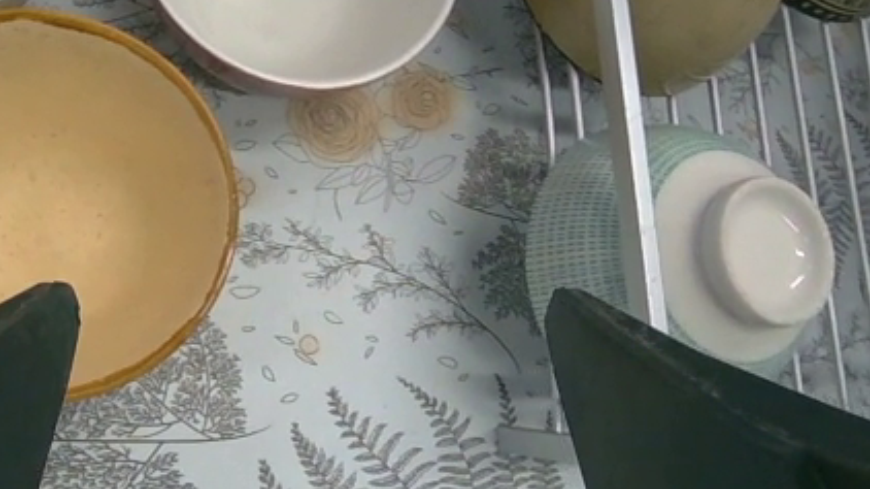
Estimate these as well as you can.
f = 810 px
Question: Left or right of the gripper: the tan bowl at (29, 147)? Tell me briefly.
Answer: Pretty sure it's left.

Question: what is distance of the tan bowl to the camera
Tell me briefly.
Answer: That's 277 millimeters.

